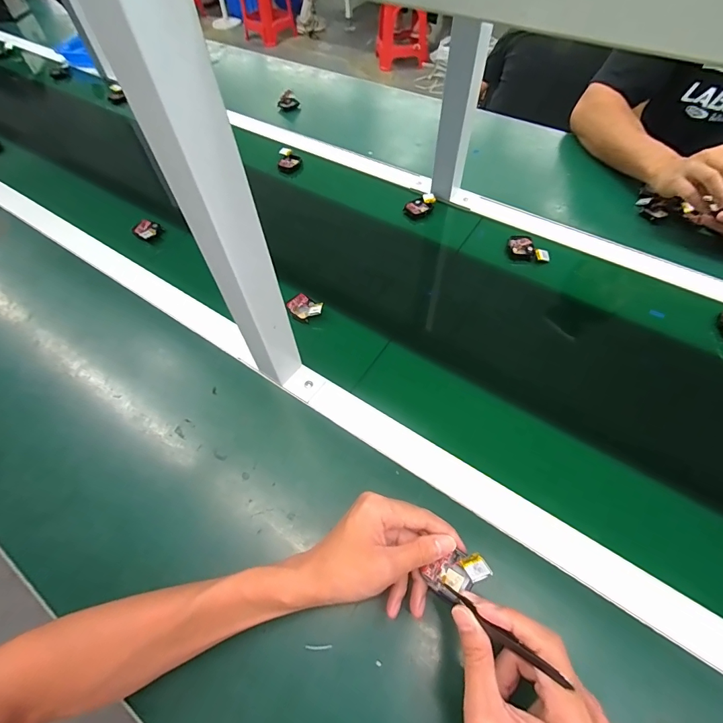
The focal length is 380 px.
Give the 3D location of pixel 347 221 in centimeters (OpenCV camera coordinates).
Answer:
(-2.1, -20.5, 55.6)

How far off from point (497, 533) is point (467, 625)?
4.43 inches

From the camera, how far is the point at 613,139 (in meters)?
0.671

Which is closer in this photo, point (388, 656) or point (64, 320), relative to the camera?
point (388, 656)

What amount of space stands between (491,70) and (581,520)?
1.803m

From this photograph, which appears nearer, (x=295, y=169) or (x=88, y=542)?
(x=88, y=542)

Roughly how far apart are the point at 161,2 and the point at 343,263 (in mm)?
409

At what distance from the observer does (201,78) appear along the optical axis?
216 millimetres

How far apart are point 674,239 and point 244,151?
28.54 inches

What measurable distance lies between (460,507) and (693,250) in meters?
0.549

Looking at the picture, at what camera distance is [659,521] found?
0.366 metres

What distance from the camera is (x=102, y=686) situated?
0.940ft

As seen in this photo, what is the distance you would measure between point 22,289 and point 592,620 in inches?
32.20

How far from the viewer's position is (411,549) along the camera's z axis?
0.318 metres

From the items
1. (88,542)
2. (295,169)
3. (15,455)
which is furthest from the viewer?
(295,169)

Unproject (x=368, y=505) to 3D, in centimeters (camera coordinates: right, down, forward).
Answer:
(0.6, 12.3, 32.3)

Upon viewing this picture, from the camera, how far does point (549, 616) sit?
33.4 cm

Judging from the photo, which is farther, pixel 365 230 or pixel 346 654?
pixel 365 230

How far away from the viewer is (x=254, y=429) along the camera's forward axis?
1.452 feet

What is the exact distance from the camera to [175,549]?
38.2cm

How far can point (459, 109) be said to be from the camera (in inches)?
21.31

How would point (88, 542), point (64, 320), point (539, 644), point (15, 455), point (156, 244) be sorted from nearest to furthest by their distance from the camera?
point (539, 644), point (88, 542), point (15, 455), point (64, 320), point (156, 244)

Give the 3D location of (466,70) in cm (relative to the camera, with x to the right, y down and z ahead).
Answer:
(14.0, -38.6, 50.5)
